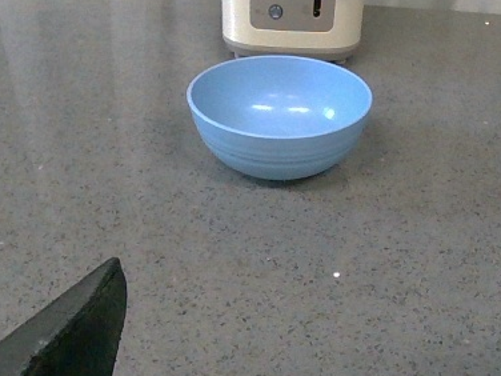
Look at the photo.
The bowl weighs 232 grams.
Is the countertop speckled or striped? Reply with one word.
Speckled

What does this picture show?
A light blue bowl sits on a speckled grey-brown countertop in front of a cream-colored appliance, with a dark object in the lower left corner.

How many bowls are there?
Just one

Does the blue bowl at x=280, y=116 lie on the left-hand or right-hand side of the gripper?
left

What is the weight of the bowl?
The bowl weighs 232 grams.

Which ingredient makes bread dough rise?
Yeast

